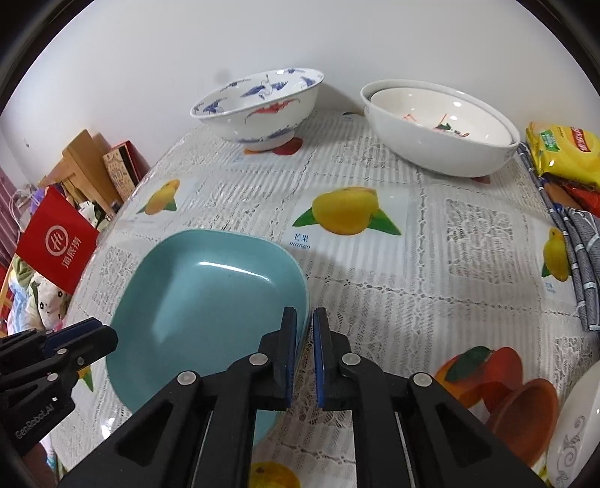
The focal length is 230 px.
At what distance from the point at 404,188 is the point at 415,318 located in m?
0.124

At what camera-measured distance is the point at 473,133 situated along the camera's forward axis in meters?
0.216

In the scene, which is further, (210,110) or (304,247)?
(210,110)

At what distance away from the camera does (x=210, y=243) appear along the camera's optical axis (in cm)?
16.4

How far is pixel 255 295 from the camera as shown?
15.4 centimetres

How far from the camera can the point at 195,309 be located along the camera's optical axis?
156 mm

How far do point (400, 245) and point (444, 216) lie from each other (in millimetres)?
55

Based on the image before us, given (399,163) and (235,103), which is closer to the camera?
(399,163)

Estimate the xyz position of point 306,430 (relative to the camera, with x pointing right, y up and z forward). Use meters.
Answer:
(0.001, -0.107, 0.113)

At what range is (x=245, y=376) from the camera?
2.64 inches

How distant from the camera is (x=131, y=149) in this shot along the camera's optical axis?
48.5 centimetres

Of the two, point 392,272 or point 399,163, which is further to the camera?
point 399,163

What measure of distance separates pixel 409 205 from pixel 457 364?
13.6 centimetres

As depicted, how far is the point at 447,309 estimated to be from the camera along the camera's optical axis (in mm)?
138

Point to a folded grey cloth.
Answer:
[581, 255]

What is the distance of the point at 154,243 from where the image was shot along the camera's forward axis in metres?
0.219

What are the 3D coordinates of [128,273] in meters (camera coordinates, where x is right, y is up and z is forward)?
(-0.199, -0.020, 0.204)

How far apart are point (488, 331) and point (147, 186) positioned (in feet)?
1.495
